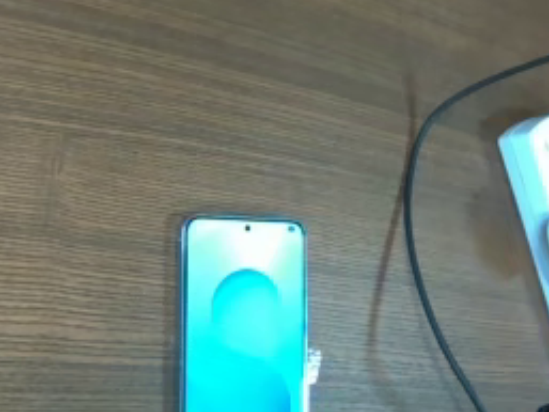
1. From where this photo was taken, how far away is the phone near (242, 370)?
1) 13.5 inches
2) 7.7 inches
1) 13.5 inches
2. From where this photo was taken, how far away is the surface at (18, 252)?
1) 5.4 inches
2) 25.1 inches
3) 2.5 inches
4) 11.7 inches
4) 11.7 inches
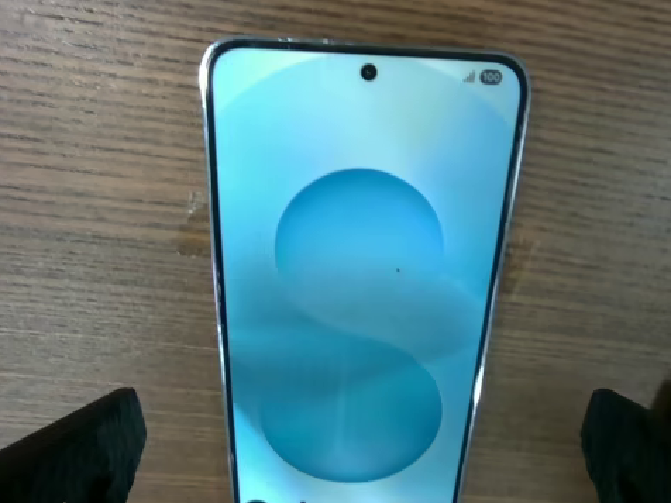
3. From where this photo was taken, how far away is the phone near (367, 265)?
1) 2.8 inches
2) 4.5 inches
2) 4.5 inches
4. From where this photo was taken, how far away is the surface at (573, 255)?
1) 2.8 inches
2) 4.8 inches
2) 4.8 inches
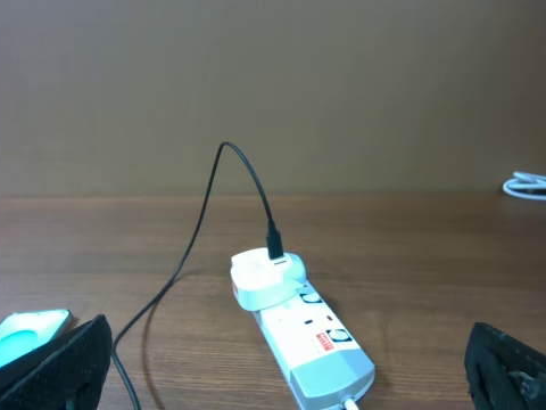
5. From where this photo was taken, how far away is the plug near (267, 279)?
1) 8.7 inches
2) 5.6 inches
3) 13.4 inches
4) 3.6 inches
3) 13.4 inches
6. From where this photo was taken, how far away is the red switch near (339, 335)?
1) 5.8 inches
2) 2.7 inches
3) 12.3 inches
3) 12.3 inches
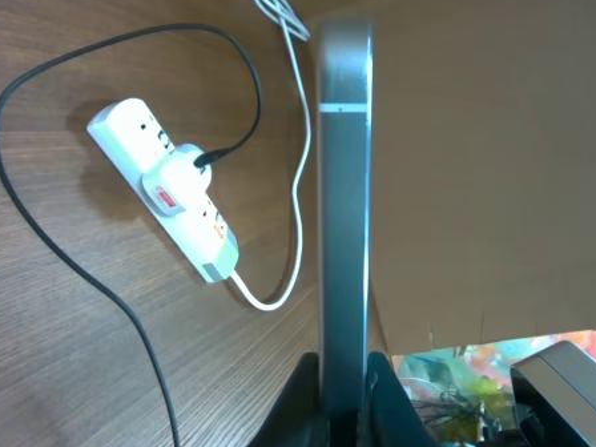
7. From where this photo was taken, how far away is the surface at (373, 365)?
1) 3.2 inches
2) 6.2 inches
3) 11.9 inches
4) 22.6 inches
1) 3.2 inches
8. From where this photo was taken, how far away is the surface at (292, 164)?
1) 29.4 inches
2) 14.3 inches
1) 29.4 inches
